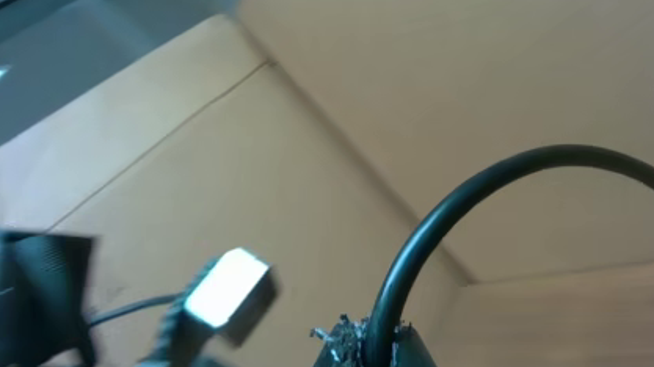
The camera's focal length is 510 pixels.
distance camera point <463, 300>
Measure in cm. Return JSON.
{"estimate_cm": 110.4}
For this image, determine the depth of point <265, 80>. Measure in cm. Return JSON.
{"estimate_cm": 107.9}
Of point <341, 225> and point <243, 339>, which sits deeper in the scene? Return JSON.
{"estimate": "point <341, 225>"}
